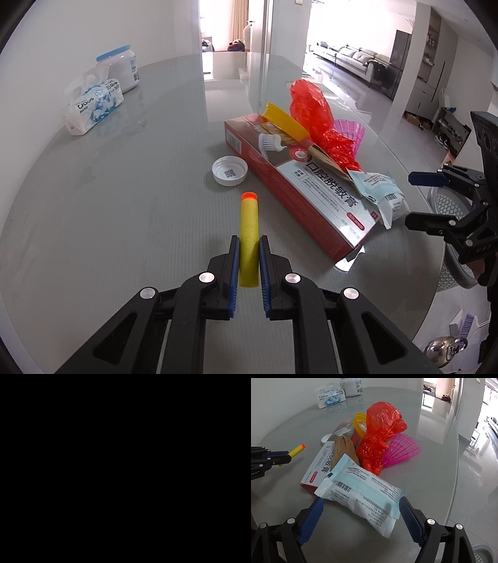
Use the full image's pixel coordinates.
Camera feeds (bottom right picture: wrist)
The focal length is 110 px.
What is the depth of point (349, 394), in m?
0.578
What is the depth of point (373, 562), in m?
0.106
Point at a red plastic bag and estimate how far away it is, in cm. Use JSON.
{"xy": [384, 421], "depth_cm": 18.1}
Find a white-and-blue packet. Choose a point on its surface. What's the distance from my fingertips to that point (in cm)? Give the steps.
Where the fingertips would meet: pixel (361, 502), depth ≈ 12.9 cm
White-and-blue packet: pixel (360, 491), depth ≈ 12.8 cm
Ahead = object depth − fingertip depth = 12.8 − 12.9 = -0.1 cm
Right of the fingertips ≈ -0.1 cm
Down from the fingertips ≈ -1.4 cm
Total distance = √(ahead² + right² + down²) = √((-0.1)² + (-0.1)² + (-1.4)²) = 1.4 cm
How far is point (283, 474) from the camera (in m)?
0.223
